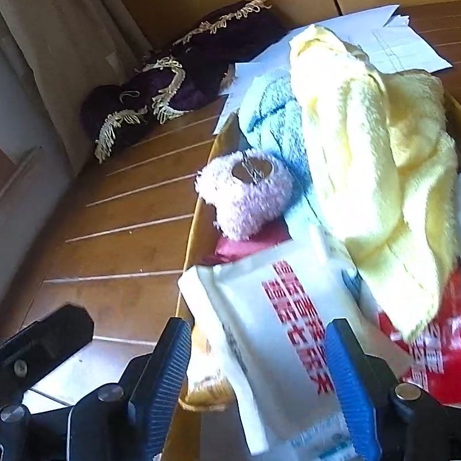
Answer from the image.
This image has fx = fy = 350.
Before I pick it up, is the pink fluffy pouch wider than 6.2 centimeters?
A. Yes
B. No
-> B.
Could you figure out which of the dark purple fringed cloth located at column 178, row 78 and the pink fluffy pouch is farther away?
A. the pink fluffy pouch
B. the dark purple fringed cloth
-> B.
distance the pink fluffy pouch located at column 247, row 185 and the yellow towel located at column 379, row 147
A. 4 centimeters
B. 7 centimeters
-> B.
